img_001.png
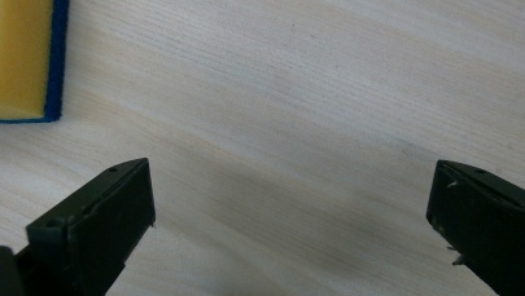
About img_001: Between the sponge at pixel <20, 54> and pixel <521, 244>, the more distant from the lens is the sponge at pixel <20, 54>.
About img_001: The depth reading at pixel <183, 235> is 11.9cm.
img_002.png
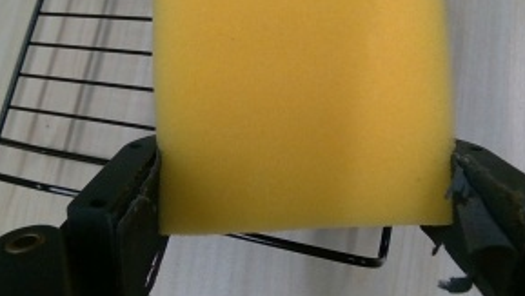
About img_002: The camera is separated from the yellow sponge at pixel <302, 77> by 8.4cm.
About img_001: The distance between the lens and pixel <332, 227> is 11.8cm.
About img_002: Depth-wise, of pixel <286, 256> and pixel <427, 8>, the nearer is pixel <427, 8>.
